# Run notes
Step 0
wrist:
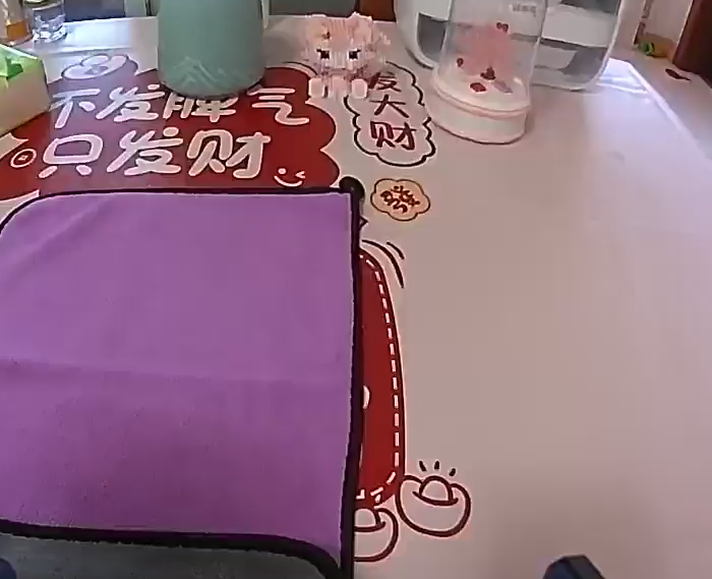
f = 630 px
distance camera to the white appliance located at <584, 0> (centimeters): 63.2
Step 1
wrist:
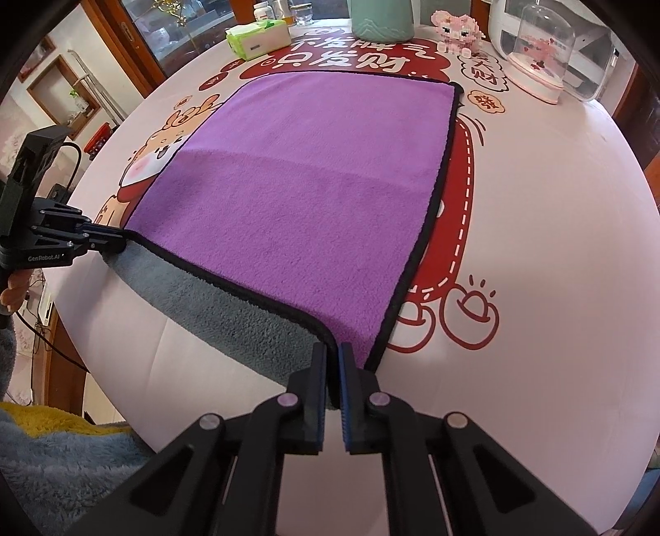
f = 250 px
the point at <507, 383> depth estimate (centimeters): 12.3
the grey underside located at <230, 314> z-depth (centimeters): 14.3
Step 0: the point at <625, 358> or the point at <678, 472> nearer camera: point at <678, 472>
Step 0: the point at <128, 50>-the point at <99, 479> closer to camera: point at <99, 479>
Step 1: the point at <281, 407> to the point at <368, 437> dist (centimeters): 2.8
